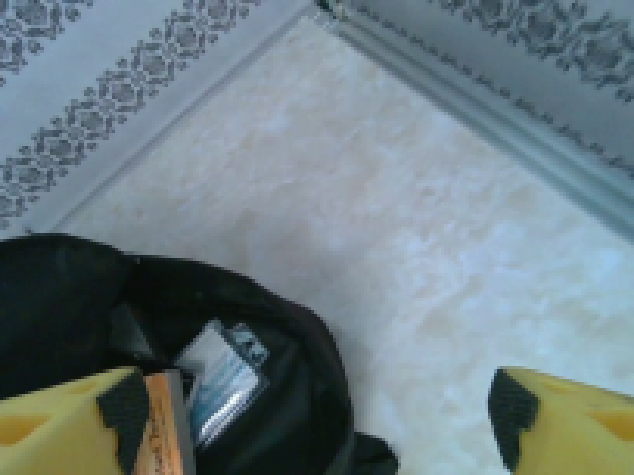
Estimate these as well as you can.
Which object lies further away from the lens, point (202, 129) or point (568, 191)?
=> point (202, 129)
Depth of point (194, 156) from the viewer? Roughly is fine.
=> roughly 55 cm
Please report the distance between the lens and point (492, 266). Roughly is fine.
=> roughly 35 cm
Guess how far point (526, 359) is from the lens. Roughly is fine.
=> roughly 32 cm
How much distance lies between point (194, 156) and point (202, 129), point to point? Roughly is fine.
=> roughly 5 cm
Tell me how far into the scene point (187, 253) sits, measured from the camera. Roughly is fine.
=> roughly 49 cm
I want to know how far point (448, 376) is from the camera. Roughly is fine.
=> roughly 33 cm
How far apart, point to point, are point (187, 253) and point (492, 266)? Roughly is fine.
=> roughly 35 cm
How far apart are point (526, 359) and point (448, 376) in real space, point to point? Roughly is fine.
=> roughly 6 cm
